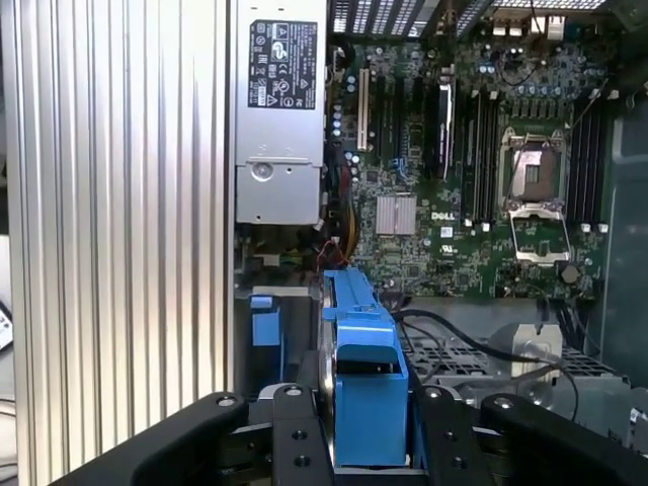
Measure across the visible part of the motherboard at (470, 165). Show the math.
True size: about 28.5 cm
Edges: (468, 295), (473, 37)
Apparent size = sqrt((473 - 468)^2 + (295 - 37)^2) = 258 px
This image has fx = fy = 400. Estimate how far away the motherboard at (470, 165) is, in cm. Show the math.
Distance = focal length * true size / apparent size = 400 * 28.5 / 258 = 44.2 cm
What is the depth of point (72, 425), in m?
0.48
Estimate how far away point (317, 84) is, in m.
0.30
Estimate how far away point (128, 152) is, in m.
0.46
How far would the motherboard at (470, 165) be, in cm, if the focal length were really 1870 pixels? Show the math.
Distance = focal length * true size / apparent size = 1870 * 28.5 / 258 = 206.6 cm
